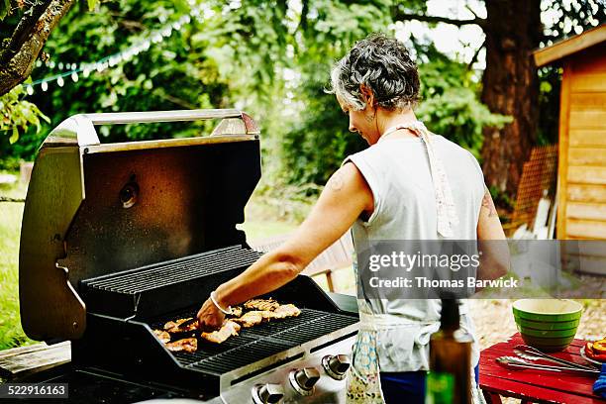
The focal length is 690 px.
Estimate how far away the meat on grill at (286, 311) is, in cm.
253.1
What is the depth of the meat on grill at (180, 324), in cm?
228.3
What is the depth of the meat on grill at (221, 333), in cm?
223.2
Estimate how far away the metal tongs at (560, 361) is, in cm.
261.9
